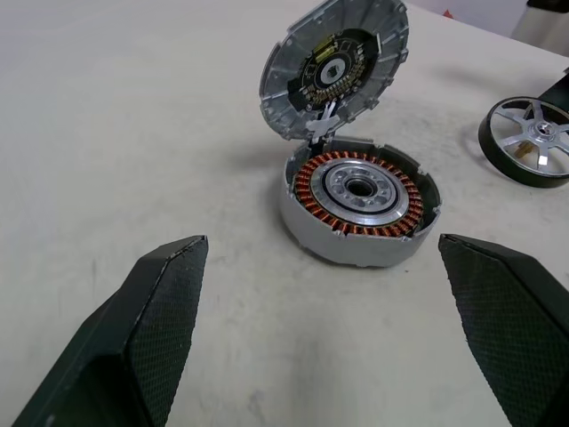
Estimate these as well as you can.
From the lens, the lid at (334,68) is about 6 inches away.
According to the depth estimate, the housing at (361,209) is 7 inches from the camera.
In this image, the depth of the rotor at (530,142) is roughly 11 inches.
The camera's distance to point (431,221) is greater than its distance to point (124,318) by 4 inches.
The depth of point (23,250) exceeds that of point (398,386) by 1 inch.
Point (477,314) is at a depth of 3 inches.
